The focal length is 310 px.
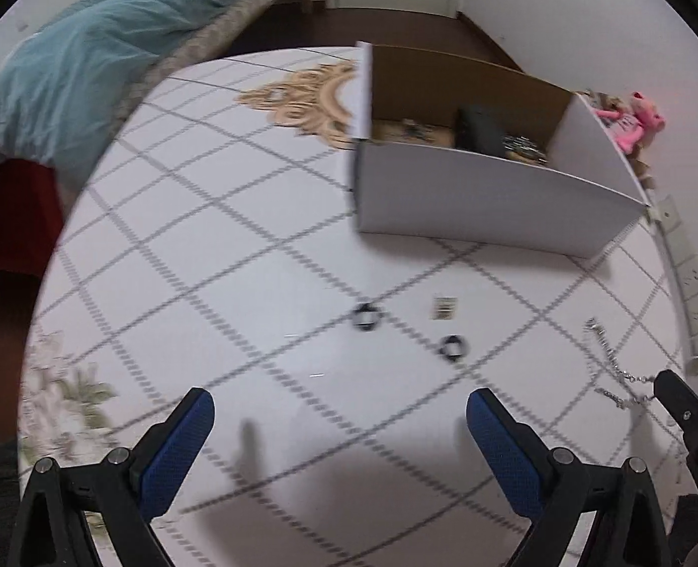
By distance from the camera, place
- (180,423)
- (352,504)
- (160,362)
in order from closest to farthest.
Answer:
1. (180,423)
2. (352,504)
3. (160,362)

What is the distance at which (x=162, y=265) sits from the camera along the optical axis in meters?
0.173

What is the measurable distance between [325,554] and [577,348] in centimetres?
18.8

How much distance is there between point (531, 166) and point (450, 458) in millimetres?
145

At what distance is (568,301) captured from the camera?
166 millimetres

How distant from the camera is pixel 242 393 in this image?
0.143 metres

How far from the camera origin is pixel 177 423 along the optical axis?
0.257ft

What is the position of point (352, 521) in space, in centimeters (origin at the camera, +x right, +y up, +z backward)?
(0.3, -11.4, -11.7)

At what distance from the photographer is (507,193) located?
0.445 feet

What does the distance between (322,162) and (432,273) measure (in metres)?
0.110

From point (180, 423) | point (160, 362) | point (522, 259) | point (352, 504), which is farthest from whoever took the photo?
point (522, 259)

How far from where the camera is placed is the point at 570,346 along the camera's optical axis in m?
0.154

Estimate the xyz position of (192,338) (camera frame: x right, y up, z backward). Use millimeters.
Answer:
(-87, -30, -154)

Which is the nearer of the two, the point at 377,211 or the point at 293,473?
the point at 293,473

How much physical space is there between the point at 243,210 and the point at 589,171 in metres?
0.255

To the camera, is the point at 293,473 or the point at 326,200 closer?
the point at 293,473

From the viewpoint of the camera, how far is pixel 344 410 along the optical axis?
14.1cm

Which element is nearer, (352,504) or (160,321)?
(352,504)

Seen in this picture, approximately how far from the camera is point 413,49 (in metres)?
0.167

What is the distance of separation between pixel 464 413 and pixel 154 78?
0.538m

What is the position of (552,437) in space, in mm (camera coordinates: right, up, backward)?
(118, -85, -131)

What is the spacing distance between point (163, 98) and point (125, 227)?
0.201 metres

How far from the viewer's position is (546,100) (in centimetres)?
18.0
